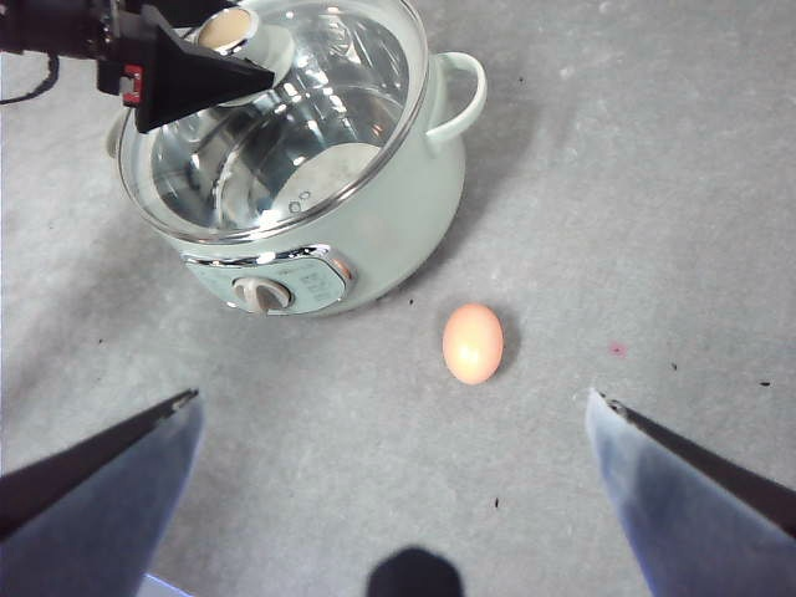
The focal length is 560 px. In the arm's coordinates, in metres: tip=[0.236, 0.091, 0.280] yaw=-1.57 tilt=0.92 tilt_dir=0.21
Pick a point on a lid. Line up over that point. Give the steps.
Lid: at (250, 167)
Going straight down, the gripper lands at: (513, 542)
Error right in the picture ≈ -0.203 m
Error up in the picture ≈ 0.308 m
Picture right, in the arm's axes = (cos(yaw), sin(yaw)) = (cos(-1.57), sin(-1.57)) = (0.001, -1.000)
Picture up, in the arm's axes = (-sin(yaw), cos(yaw)) = (1.000, 0.001)
Move = error right × picture right + error up × picture up = -0.203 × (0.001, -1.000) + 0.308 × (1.000, 0.001) = (0.308, 0.203) m
New position = tip + move = (0.236, 0.091) + (0.308, 0.203) = (0.544, 0.294) m
Length of the move = √(0.308² + 0.203²) = 0.369 m
Lined up to begin with (within 0.02 m)? 0.369 ≥ 0.02, so no
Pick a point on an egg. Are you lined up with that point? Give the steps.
Egg: at (474, 332)
Going straight down, the gripper lands at: (513, 542)
Error right in the picture ≈ -0.011 m
Error up in the picture ≈ 0.128 m
Picture right, in the arm's axes = (cos(yaw), sin(yaw)) = (cos(-1.57), sin(-1.57)) = (0.001, -1.000)
Picture up, in the arm's axes = (-sin(yaw), cos(yaw)) = (1.000, 0.001)
Move = error right × picture right + error up × picture up = -0.011 × (0.001, -1.000) + 0.128 × (1.000, 0.001) = (0.128, 0.011) m
New position = tip + move = (0.236, 0.091) + (0.128, 0.011) = (0.364, 0.102) m
Length of the move = √(0.128² + 0.011²) = 0.128 m
Lined up (within 0.02 m)? 0.128 ≥ 0.02, so no
